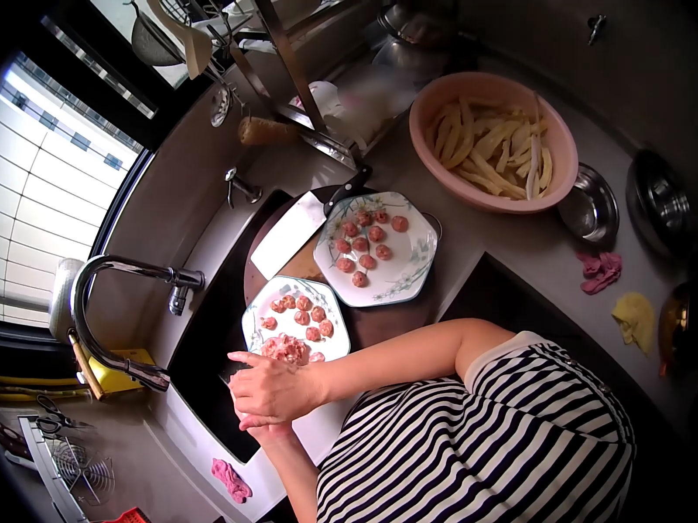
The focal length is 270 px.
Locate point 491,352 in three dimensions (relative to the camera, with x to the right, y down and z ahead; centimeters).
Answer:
(14.1, 9.0, 22.8)

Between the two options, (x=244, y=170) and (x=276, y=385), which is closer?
(x=276, y=385)

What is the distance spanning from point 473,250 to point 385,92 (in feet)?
1.25

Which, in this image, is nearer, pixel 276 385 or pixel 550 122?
pixel 276 385

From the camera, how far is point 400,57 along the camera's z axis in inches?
20.86

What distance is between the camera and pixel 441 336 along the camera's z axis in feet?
1.00

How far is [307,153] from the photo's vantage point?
0.60 metres

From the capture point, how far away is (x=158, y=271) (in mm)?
552

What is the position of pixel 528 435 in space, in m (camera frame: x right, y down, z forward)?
(0.119, 0.117, 0.122)

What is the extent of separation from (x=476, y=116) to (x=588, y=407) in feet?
1.86

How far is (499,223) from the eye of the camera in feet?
1.55

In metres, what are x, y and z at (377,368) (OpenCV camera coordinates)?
(0.034, 0.130, 0.308)

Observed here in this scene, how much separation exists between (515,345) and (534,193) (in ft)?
1.15

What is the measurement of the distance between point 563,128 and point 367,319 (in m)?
0.54

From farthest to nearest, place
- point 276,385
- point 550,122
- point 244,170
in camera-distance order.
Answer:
1. point 244,170
2. point 550,122
3. point 276,385

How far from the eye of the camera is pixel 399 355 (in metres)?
0.31

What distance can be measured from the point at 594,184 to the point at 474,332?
465mm

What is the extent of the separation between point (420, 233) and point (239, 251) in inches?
17.01

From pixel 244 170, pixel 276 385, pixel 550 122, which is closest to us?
pixel 276 385

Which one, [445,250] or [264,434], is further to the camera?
[445,250]

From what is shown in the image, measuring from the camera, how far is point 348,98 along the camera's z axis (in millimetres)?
504

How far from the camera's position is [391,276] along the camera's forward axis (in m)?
0.46

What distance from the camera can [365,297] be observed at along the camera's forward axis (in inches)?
17.64
